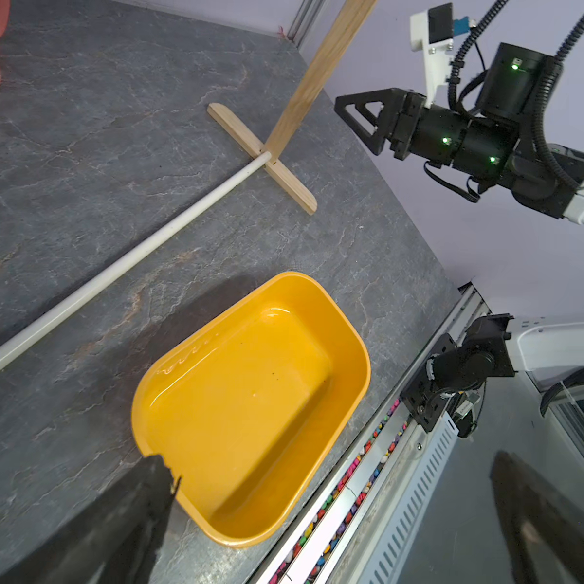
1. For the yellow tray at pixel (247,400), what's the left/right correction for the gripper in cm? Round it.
Left by 8 cm.
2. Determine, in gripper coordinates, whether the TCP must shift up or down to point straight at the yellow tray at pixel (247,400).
Down.
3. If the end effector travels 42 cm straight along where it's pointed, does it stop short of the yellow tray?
No.
